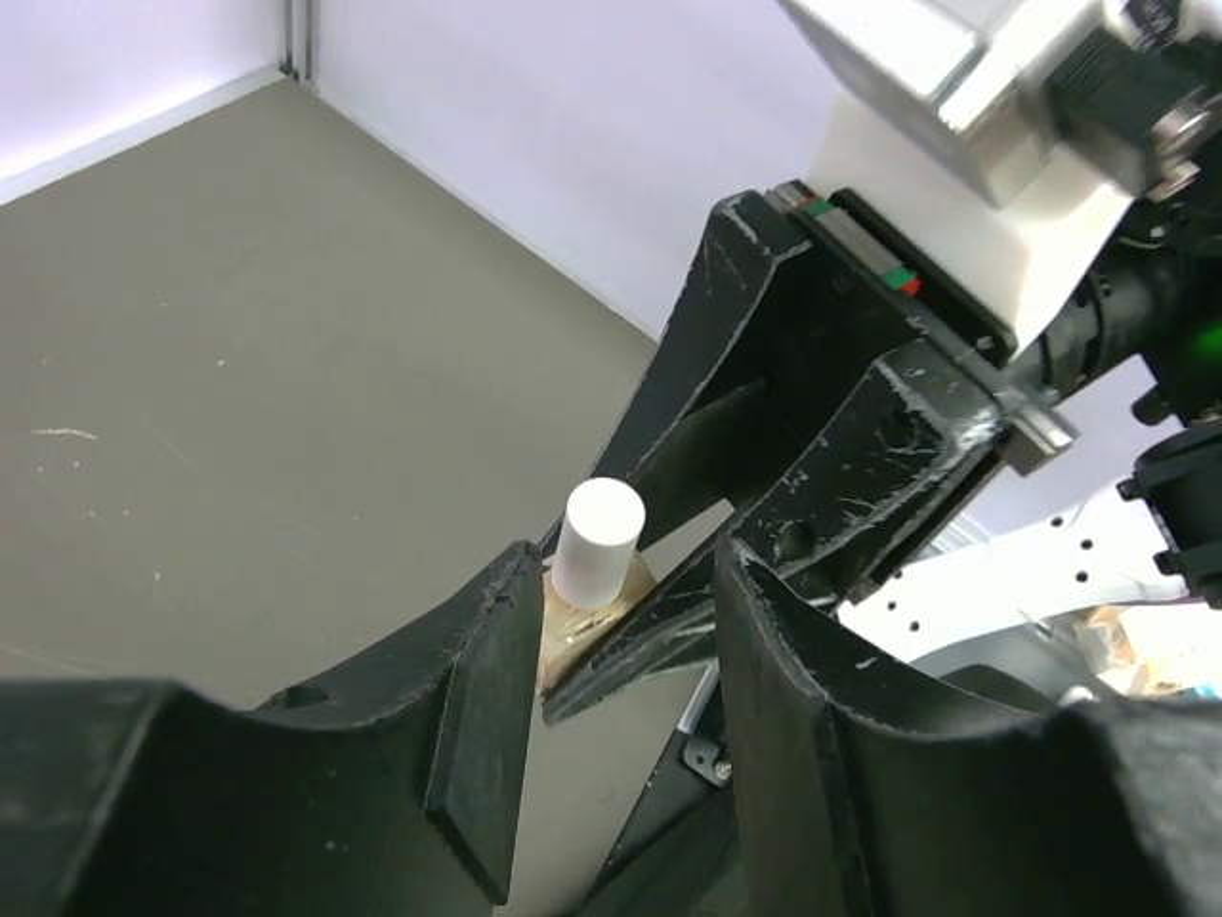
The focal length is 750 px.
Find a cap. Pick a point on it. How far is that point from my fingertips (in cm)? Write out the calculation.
Where the fingertips would meet: pixel (625, 556), depth ≈ 14.9 cm
Cap: pixel (600, 541), depth ≈ 14.5 cm
Ahead = object depth − fingertip depth = 14.5 − 14.9 = -0.4 cm
Right of the fingertips ≈ -0.5 cm
Down from the fingertips ≈ -0.3 cm
Straight-line distance = √(ahead² + right² + down²) = √((-0.4)² + (-0.5)² + (-0.3)²) = 0.7 cm
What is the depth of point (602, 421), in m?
0.721
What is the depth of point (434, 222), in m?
0.775
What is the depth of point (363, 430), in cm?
62.8
